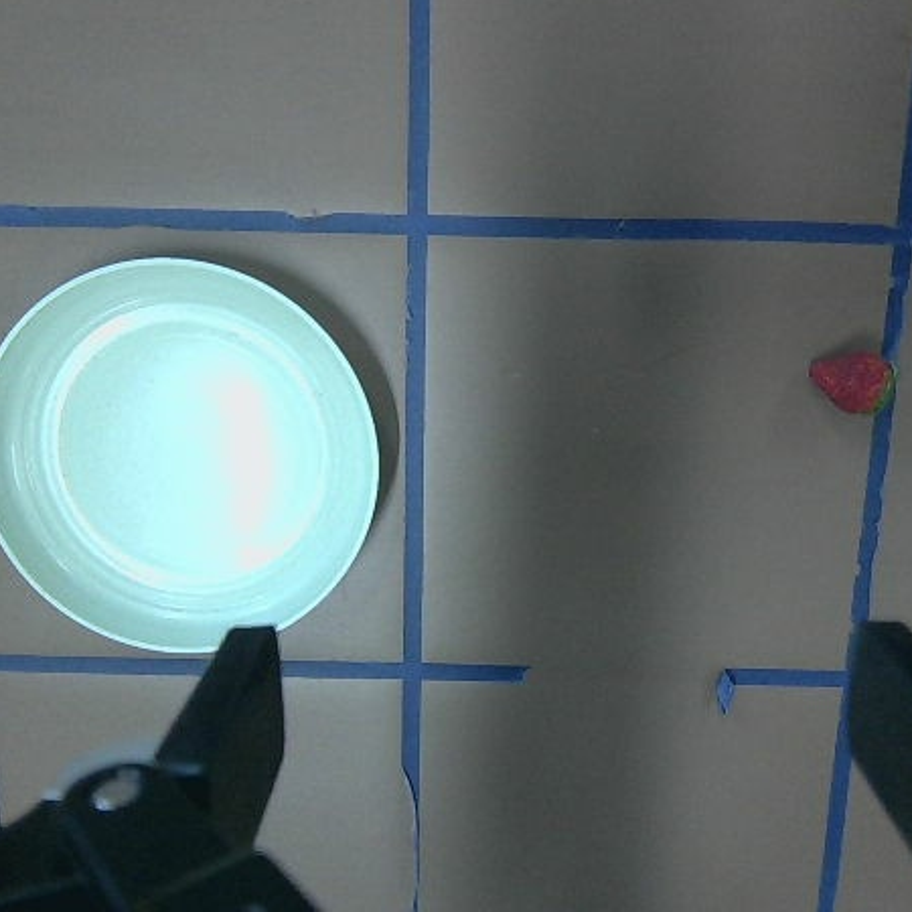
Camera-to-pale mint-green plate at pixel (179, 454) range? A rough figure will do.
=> 48 cm
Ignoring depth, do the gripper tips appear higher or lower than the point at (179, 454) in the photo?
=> lower
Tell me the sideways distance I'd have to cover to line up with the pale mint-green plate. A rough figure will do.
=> left 18 cm
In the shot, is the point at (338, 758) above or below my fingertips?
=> below
